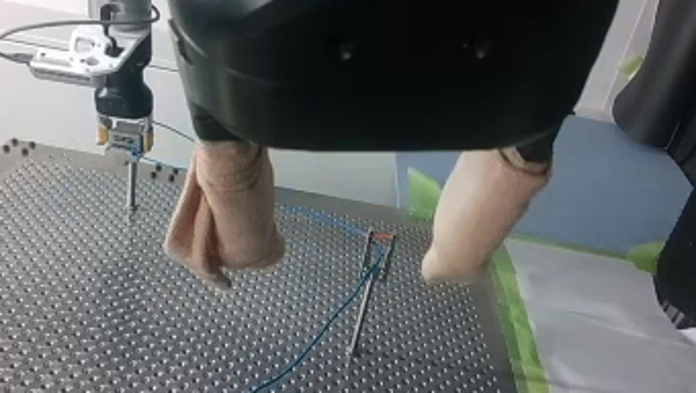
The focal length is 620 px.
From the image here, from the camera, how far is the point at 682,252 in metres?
1.03

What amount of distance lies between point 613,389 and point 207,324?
51.4 cm

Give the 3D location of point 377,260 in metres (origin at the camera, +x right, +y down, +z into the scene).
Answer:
(0.034, 0.074, 0.716)

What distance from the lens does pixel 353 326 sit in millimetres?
788

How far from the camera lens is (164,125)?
57.02 inches

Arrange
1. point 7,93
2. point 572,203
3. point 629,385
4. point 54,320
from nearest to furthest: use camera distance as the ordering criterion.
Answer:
point 54,320
point 629,385
point 572,203
point 7,93

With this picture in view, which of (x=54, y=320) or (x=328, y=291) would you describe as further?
(x=328, y=291)

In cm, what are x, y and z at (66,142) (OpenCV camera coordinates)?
(-67.3, -13.0, 146.8)

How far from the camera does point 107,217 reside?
88.7 centimetres

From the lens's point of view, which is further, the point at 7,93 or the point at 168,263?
the point at 7,93

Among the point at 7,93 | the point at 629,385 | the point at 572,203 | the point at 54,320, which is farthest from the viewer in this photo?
the point at 7,93

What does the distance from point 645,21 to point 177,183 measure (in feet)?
4.20

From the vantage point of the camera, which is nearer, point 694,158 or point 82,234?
point 82,234

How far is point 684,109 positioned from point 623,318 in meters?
0.73

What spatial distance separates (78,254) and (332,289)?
338mm

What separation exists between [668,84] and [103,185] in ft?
4.06

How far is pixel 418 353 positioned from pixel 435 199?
0.42m

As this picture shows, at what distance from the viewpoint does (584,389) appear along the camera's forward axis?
30.94 inches

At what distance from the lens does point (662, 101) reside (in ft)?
4.84

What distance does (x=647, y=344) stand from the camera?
35.88 inches

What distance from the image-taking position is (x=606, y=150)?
4.775ft

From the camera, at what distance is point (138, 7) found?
732 mm

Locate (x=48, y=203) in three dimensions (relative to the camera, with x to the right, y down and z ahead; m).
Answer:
(-0.434, 0.010, 0.887)
